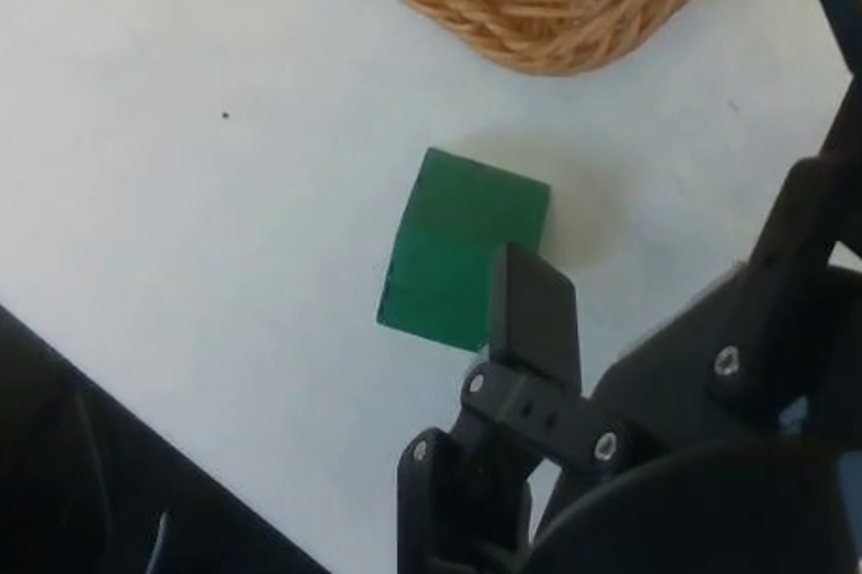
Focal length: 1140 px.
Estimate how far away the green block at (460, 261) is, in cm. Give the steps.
Actual span ≈ 6.8 cm
Edges: (436, 341), (490, 167)
Span in pixels = sqrt((490 - 436)^2 + (341 - 167)^2) = 182 px
Distance = focal length * actual span / span in pixels = 1140 * 6.8 / 182 = 42.6 cm
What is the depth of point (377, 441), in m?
0.54
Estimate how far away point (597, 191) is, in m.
0.43
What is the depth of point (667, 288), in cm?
45.3
